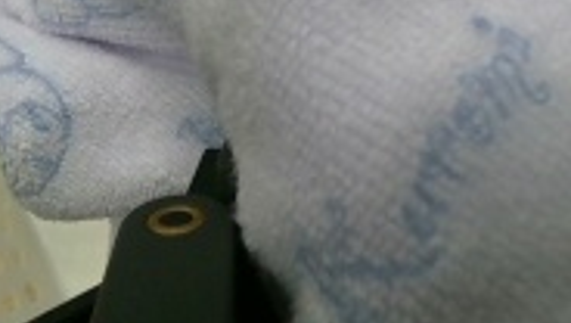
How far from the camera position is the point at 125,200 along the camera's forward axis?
4.21 inches

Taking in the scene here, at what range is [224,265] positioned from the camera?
71mm

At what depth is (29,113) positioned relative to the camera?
3.91 inches

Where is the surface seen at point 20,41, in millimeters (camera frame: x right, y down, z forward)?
(-38, -17, 99)

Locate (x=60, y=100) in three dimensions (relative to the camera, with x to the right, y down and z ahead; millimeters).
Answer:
(-32, -9, 100)

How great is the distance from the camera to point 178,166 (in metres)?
0.10

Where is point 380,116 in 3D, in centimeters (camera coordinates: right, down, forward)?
(0.8, -0.4, 5.8)

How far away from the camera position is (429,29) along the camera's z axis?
56 millimetres

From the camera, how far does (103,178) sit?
0.342ft

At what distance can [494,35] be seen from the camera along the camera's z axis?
54 millimetres

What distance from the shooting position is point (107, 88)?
3.96 inches

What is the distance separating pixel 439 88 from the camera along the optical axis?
5.5cm
